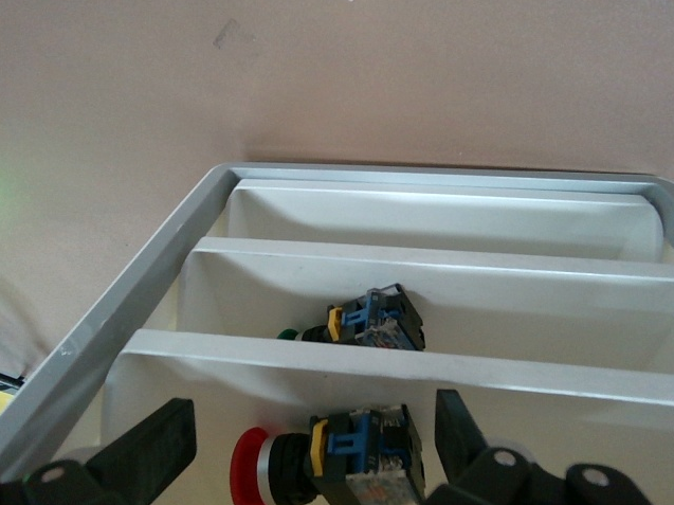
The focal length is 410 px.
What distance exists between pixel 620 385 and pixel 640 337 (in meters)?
0.086

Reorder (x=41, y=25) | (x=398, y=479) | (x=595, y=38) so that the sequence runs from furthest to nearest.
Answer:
(x=41, y=25) > (x=595, y=38) > (x=398, y=479)

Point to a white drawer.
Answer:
(201, 421)

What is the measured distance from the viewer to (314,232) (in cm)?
27.2

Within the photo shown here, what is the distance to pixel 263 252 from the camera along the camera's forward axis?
0.688 ft

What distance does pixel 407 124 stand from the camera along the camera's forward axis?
9.82 inches

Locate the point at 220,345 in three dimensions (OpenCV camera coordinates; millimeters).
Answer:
(-45, 36, 158)

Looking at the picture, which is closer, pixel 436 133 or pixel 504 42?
pixel 504 42

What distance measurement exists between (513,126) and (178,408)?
0.740 ft

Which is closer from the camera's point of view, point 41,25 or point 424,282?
point 424,282

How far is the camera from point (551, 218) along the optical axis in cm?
24.5

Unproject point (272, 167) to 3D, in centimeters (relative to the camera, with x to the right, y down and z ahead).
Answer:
(-4.2, -5.5, 26.8)

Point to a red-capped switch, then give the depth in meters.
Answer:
(327,461), 0.158 meters

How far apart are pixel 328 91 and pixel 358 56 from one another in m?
0.027

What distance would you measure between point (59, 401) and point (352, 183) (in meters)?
0.186

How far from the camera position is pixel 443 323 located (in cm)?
22.2

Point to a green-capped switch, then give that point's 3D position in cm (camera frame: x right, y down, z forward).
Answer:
(370, 321), at (1.7, 3.4, 20.4)

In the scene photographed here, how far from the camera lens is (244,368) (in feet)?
0.513

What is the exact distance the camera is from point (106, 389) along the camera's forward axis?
154 millimetres

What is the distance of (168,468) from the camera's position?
4.99 inches
